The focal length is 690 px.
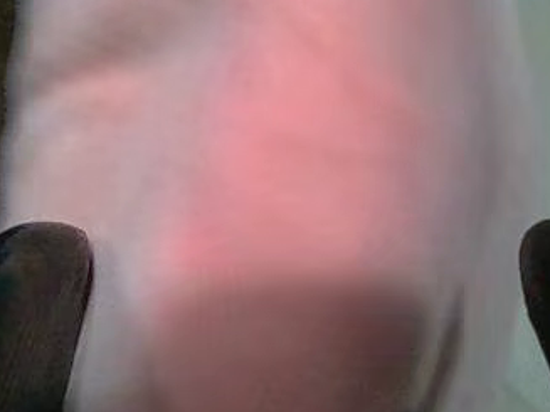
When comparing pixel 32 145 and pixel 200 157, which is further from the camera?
pixel 32 145

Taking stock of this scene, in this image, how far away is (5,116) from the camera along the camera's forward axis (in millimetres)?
144

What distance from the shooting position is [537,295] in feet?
0.31

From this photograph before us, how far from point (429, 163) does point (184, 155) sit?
0.109 feet

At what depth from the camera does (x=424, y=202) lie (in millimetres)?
92

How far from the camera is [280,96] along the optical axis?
87mm

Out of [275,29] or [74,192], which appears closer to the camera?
[275,29]

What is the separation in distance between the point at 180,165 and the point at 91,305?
0.02 m

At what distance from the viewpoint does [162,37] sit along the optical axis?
10.5cm

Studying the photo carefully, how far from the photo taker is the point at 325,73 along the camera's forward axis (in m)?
0.09

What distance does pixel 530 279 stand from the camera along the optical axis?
96 mm

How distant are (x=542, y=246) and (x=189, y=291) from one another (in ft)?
0.16

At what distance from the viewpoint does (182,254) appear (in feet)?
0.28

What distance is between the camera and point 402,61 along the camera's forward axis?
0.09m

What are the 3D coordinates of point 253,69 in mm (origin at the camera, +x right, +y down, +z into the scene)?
(-3, -18, 89)

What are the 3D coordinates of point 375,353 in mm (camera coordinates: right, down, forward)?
(12, 18, 87)

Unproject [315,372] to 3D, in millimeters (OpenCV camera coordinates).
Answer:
(5, 20, 84)

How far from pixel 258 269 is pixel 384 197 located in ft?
0.06

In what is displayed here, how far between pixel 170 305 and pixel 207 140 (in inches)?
0.87

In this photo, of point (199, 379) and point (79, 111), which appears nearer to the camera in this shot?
point (199, 379)
